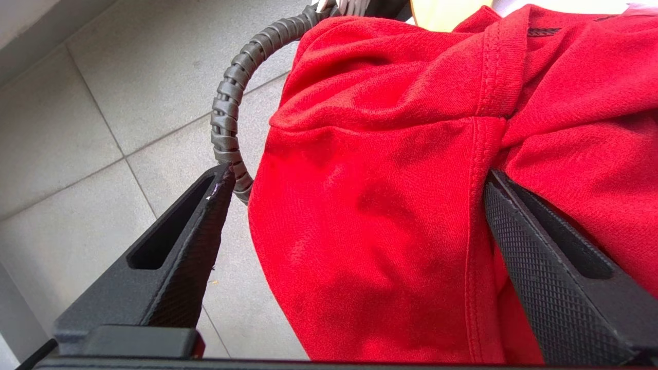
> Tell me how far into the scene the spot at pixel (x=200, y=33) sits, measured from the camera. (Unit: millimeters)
569 mm
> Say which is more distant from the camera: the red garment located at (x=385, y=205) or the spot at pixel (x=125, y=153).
the spot at pixel (x=125, y=153)
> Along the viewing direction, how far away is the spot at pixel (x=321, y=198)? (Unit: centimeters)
12.7 cm
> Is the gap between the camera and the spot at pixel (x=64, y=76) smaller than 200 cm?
yes
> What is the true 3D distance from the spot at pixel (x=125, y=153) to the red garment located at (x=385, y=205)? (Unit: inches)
28.7 in
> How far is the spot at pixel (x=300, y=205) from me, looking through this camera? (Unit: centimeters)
13.0 cm
